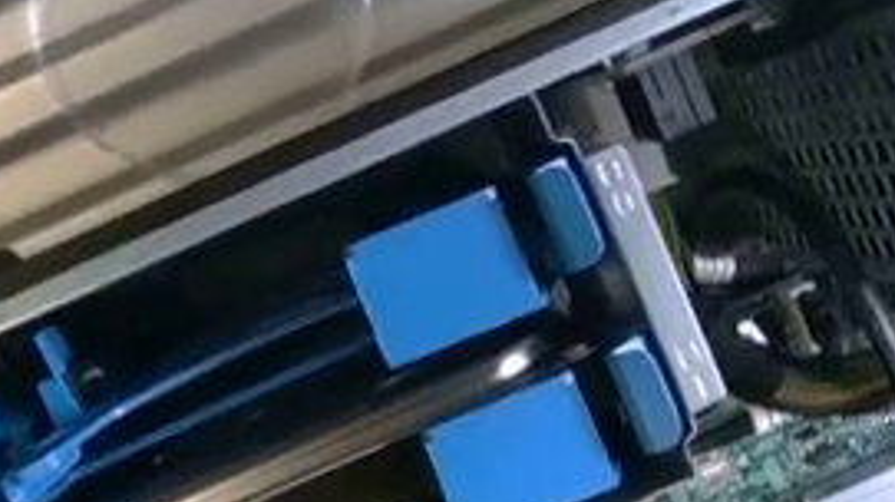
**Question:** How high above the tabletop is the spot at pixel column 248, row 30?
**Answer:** 0.0 in.

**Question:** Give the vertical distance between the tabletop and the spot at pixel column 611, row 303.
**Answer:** 5.8 in.

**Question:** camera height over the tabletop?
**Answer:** 14.2 in.

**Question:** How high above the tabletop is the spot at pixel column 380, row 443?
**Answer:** 5.8 in.

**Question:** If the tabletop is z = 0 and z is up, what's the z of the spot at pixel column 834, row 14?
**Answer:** 5.2 in.

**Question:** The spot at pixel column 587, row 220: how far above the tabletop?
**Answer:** 6.3 in.

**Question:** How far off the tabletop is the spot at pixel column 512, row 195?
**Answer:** 6.1 in.

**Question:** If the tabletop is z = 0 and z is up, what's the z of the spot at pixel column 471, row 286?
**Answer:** 6.1 in.

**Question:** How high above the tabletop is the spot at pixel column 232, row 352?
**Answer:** 5.1 in.

